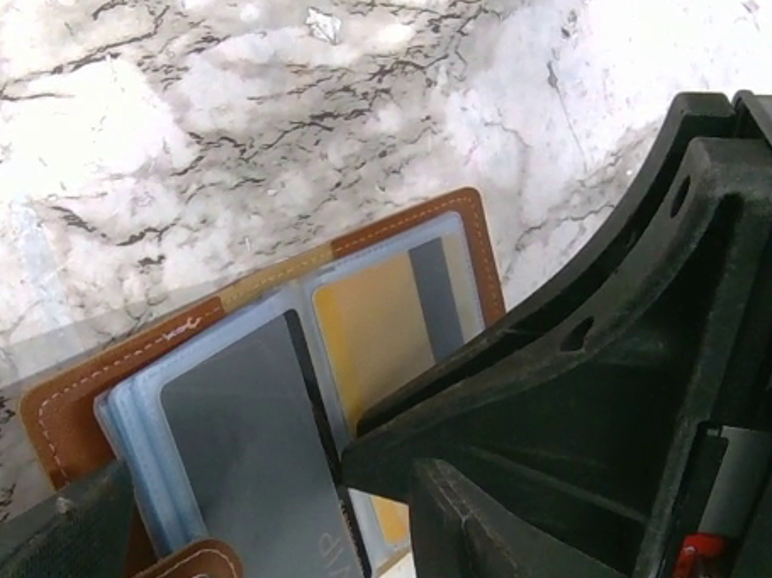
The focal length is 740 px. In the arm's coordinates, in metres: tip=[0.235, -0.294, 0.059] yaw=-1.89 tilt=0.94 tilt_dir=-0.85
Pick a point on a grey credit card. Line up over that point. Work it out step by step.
Grey credit card: pixel (241, 404)
Spot straight below the gripper: (207, 455)
Gap right in the image ≈ 0.011 m
Gap up in the image ≈ 0.010 m
Image right, in the arm's axes = (cos(yaw), sin(yaw)) = (cos(-1.89), sin(-1.89)) = (-0.314, -0.949)
Image up, in the arm's axes = (-sin(yaw), cos(yaw)) = (0.949, -0.314)
Move = gap right * image right + gap up * image up = 0.011 * (-0.314, -0.949) + 0.010 * (0.949, -0.314) = (0.006, -0.014) m
New position = tip + move = (0.235, -0.294) + (0.006, -0.014) = (0.241, -0.308) m
Distance to move = sqrt(0.006^2 + (-0.014)^2) = 0.015 m
Already lined up (within 0.02 m)? 0.015 < 0.02, so yes
